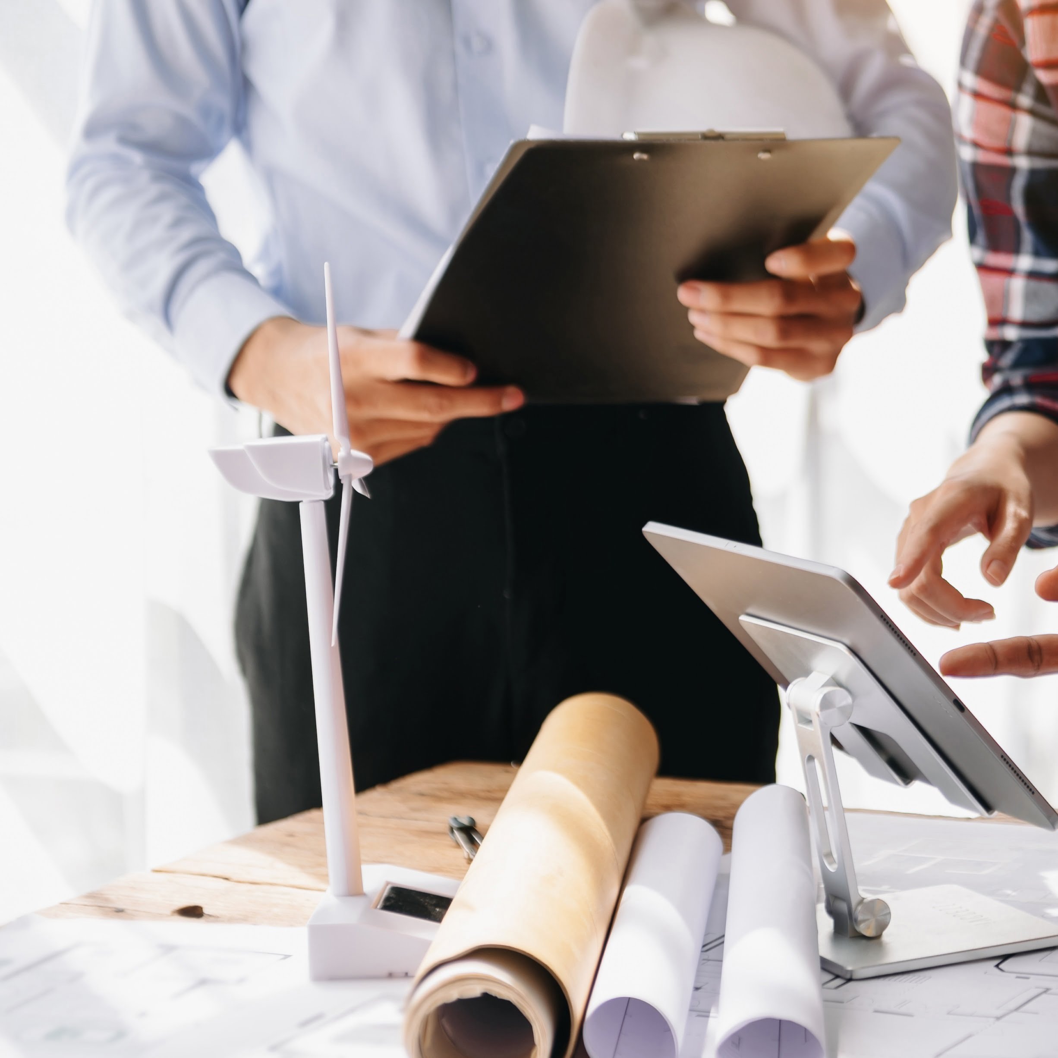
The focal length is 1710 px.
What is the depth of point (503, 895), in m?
0.81
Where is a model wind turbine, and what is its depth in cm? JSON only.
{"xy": [358, 894], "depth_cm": 90.6}
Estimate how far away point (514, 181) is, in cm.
101.3
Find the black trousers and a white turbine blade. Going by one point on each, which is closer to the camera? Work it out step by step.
Black trousers: pixel (511, 603), depth ≈ 133.7 cm
White turbine blade: pixel (335, 369), depth ≈ 89.5 cm
Comparison: 89.5 < 133.7
Closer: white turbine blade
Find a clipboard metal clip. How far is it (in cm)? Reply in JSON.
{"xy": [703, 136], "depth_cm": 100.6}
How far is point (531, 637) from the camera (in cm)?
134.7
